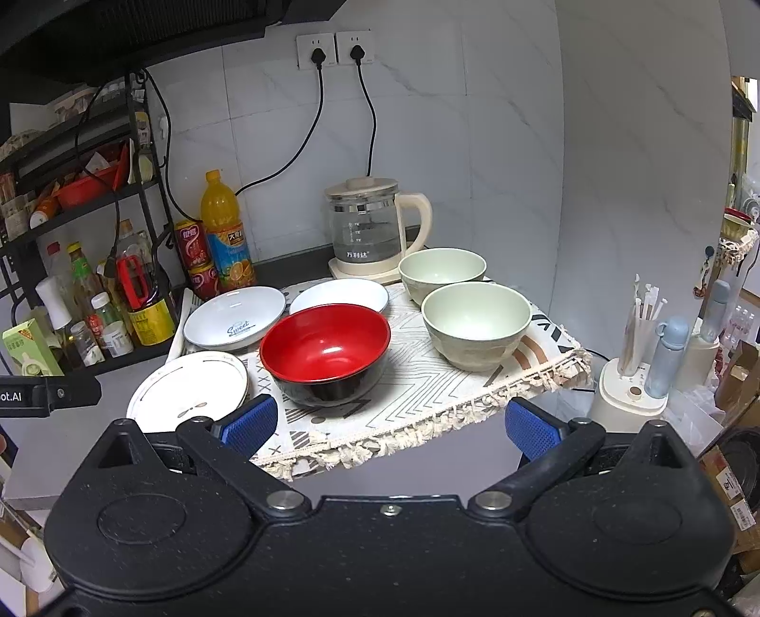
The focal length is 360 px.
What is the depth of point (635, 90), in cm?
66.1
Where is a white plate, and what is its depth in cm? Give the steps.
Position in the image: (370, 294)
Endpoints: (297, 297), (387, 294)
Size in the image = √((387 − 297)² + (297 − 294)²) = 90 px
Actual size ≈ 17.5 cm
Distance from the camera = focal length × actual size ÷ size in the image = 360 × 17.5 ÷ 90 = 70.0 cm
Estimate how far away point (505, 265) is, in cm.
113.0
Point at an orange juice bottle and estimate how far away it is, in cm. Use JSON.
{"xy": [220, 210], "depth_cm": 64.1}
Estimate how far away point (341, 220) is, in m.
0.69
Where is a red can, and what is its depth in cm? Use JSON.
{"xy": [191, 238], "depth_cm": 66.0}
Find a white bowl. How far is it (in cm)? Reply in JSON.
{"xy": [476, 324], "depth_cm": 55.5}
